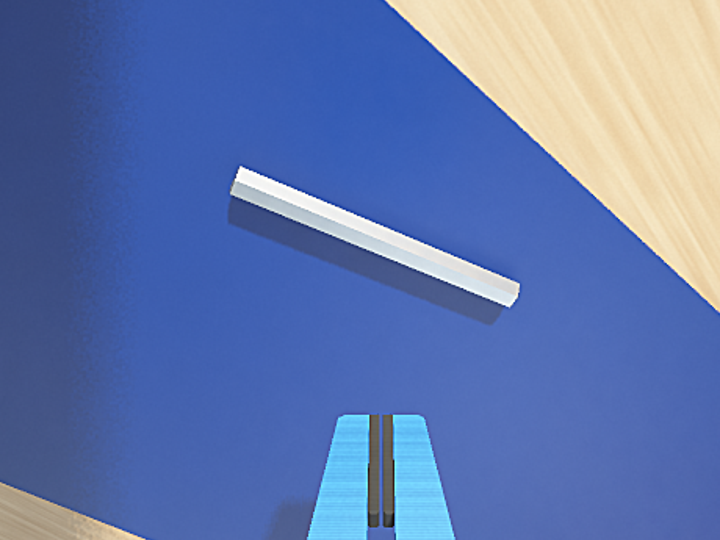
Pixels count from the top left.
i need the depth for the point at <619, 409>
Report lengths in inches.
8.0

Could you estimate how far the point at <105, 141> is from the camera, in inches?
6.1

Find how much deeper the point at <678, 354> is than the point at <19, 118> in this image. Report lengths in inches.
1.4

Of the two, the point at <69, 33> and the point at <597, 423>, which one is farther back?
point at <597, 423>

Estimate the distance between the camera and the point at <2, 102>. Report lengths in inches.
5.9

